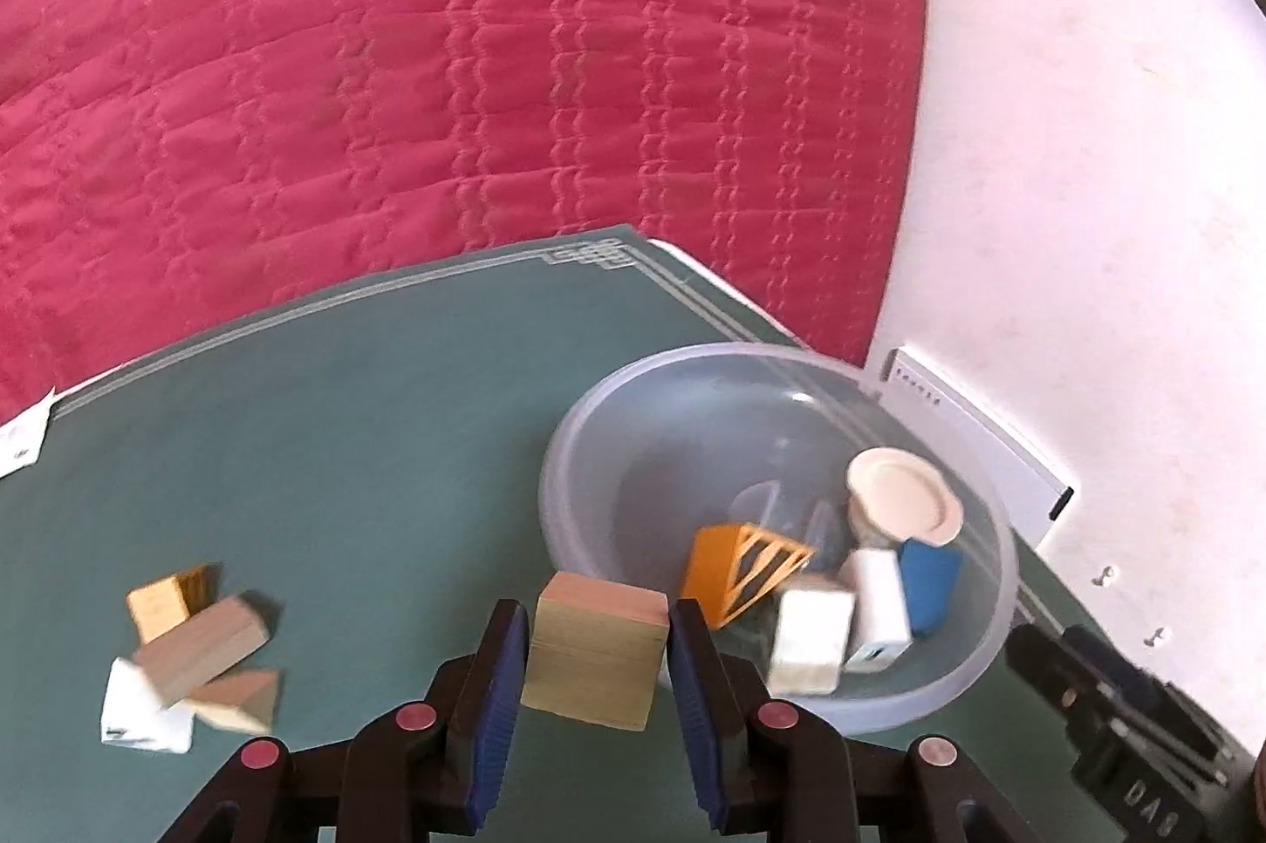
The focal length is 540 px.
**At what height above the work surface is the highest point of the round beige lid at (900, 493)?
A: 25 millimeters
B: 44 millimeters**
A: 25 millimeters

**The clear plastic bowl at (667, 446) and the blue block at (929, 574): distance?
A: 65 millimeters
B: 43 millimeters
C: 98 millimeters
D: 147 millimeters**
D: 147 millimeters

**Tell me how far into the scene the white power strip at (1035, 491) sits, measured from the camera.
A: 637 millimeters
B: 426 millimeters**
A: 637 millimeters

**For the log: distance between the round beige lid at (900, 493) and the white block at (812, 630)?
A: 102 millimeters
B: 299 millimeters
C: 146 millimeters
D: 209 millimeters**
A: 102 millimeters

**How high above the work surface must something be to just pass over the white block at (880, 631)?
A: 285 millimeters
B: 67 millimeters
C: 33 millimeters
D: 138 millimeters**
C: 33 millimeters

